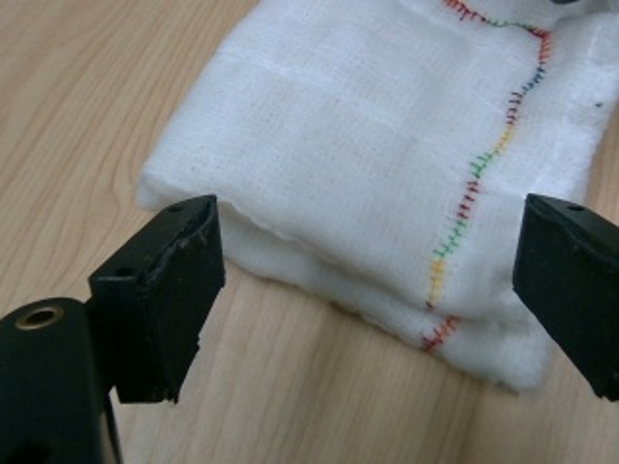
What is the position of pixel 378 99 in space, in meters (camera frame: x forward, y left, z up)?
(0.127, -0.021, 0.040)

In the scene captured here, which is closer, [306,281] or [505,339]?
[505,339]

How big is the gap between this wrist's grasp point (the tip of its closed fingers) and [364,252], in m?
0.006

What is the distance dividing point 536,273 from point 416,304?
1.39 inches

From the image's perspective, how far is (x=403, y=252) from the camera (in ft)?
0.372

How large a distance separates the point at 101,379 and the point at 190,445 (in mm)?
77

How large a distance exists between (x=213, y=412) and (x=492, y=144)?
0.117m

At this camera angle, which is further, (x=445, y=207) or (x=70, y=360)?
(x=445, y=207)

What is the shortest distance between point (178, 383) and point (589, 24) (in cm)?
15.2

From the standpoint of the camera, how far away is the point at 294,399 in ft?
0.414

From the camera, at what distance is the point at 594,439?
0.107 m

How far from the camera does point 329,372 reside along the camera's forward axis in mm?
127

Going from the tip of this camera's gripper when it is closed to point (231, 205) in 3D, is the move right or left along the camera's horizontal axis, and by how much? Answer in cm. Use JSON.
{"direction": "left", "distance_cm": 4.1}

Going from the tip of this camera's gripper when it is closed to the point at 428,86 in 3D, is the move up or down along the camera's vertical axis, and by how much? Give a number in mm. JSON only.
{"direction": "up", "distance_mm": 48}

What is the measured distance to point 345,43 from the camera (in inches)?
5.21

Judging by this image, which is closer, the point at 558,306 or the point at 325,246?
the point at 558,306

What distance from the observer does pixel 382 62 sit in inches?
5.16

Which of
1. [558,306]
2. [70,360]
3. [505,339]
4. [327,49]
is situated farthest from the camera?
[327,49]

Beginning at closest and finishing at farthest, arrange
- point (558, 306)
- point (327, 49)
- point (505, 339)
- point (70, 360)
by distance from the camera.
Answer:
point (70, 360)
point (558, 306)
point (505, 339)
point (327, 49)

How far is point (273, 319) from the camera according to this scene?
136 mm

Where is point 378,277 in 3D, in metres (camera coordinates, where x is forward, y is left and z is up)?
(0.115, -0.019, -0.013)

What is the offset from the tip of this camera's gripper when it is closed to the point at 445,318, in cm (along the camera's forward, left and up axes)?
(0.4, -2.0, -2.2)

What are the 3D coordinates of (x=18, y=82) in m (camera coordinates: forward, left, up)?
(0.203, 0.134, 0.069)

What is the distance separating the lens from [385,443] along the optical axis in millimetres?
117

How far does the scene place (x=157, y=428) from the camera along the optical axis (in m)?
0.131
